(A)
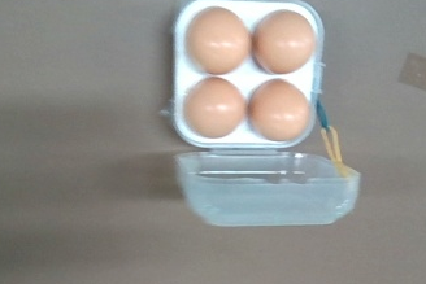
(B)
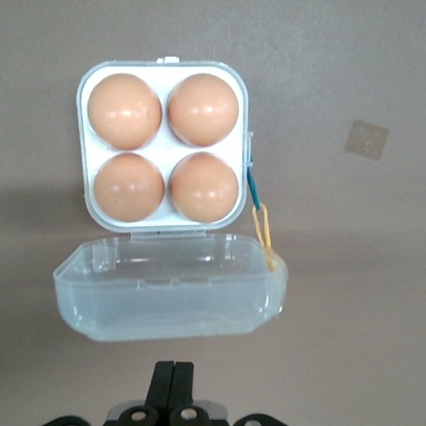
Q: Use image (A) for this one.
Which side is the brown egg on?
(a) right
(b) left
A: a
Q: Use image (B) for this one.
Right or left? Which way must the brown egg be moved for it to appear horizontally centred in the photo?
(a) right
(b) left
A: a
